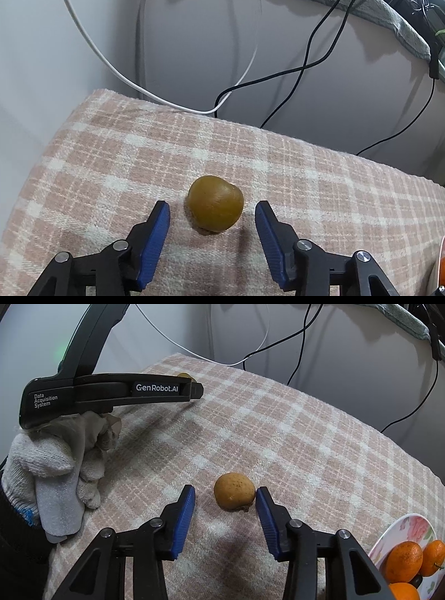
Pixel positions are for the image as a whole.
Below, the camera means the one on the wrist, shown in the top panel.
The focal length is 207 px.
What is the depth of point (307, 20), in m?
0.22
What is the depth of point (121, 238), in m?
0.10
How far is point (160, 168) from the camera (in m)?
0.14
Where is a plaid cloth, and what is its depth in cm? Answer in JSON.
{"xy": [334, 198], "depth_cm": 15.4}
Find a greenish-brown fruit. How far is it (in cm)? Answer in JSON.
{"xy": [215, 208], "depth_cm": 10.7}
